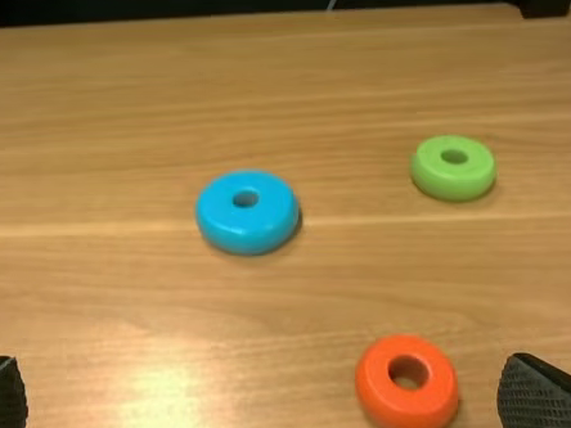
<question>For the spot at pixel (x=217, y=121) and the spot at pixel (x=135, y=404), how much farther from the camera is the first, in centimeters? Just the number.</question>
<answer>18.0</answer>
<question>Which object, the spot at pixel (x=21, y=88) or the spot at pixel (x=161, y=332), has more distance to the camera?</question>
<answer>spot at pixel (x=21, y=88)</answer>
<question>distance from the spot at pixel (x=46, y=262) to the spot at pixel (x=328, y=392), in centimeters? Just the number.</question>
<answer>18.1</answer>
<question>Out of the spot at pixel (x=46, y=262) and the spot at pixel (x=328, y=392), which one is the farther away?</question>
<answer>spot at pixel (x=46, y=262)</answer>
